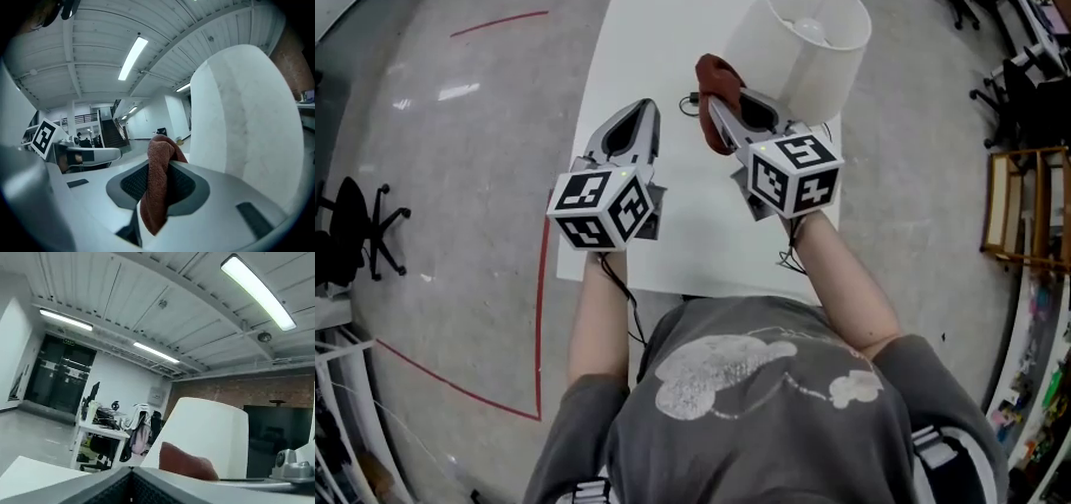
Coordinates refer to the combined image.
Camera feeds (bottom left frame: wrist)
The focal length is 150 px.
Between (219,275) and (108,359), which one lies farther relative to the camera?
(108,359)

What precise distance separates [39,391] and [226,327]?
4673mm

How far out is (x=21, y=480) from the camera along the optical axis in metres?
0.29

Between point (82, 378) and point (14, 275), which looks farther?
point (82, 378)

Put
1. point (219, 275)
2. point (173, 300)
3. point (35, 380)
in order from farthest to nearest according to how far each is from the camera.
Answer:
point (35, 380)
point (173, 300)
point (219, 275)

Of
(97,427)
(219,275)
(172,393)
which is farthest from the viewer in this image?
(172,393)

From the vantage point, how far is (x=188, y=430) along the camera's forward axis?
247 mm

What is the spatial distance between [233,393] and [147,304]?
100.68 inches

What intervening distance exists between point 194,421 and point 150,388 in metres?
4.30

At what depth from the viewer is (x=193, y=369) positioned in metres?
4.46

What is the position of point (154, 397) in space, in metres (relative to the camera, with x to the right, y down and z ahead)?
(-0.081, 0.561, 4.461)

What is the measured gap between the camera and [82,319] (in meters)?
3.00

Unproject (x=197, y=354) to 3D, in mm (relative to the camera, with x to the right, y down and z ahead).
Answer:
(977, -578, 3822)

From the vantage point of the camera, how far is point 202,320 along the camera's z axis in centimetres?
266.8

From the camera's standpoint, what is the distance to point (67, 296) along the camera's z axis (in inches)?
100.40

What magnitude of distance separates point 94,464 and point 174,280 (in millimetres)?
2758

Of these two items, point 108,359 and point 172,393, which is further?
point 172,393

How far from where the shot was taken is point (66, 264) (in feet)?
5.96

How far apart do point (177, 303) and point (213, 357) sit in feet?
6.01

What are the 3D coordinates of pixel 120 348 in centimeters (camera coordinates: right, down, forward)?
(-97.8, -82.0, 409.0)

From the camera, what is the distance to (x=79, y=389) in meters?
3.92

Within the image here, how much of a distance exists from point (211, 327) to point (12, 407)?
192.96 inches

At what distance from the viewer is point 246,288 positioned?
1.38 m
